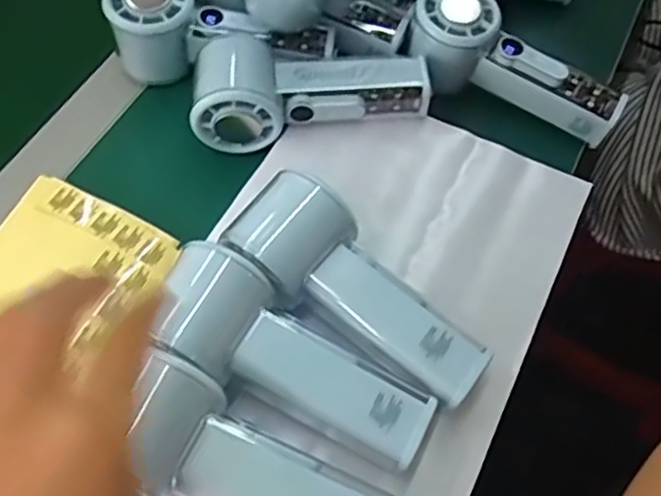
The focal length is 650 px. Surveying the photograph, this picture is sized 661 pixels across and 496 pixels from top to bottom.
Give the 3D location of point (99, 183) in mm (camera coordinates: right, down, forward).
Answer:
(-174, -49, 493)

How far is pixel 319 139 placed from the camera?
0.429 meters

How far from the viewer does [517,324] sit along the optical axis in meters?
0.389

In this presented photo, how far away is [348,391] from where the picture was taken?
323 millimetres

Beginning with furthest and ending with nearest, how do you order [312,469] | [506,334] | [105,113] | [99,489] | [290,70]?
[105,113] → [290,70] → [506,334] → [312,469] → [99,489]

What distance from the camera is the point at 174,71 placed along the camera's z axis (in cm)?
46.2

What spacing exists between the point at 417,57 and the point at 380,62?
0.081 feet

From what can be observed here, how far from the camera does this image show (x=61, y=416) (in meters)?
0.178

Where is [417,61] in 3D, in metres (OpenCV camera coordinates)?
(0.058, -0.125, 0.433)

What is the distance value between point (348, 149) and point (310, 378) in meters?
0.166

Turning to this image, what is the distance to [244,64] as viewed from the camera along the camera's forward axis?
412 millimetres

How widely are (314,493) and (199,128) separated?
23.6 centimetres

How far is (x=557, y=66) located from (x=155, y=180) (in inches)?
11.95

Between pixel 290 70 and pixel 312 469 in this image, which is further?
pixel 290 70

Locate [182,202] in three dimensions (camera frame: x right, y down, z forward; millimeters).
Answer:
(-116, -36, 514)

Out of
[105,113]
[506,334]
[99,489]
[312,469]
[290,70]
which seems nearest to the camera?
[99,489]

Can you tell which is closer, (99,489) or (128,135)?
(99,489)

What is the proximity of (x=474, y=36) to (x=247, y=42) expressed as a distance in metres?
0.149

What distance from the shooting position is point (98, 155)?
487 mm

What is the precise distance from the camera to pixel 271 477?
0.990 feet

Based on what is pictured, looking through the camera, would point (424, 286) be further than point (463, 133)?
No

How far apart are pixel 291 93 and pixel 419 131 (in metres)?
0.091

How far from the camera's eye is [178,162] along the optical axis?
0.502 metres
